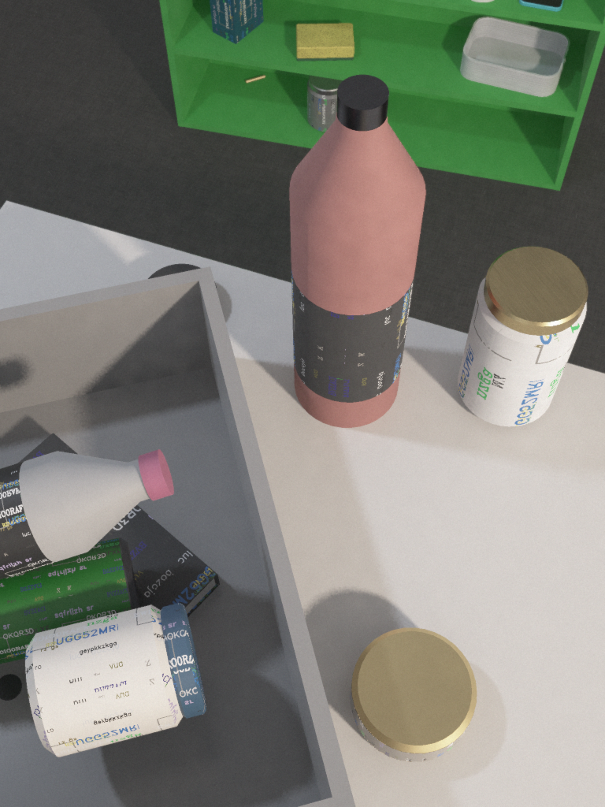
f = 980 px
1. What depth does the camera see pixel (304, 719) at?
About 64.5 cm
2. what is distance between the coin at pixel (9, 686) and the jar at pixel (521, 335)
About 44.1 cm
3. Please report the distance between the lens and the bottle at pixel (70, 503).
About 59.2 cm
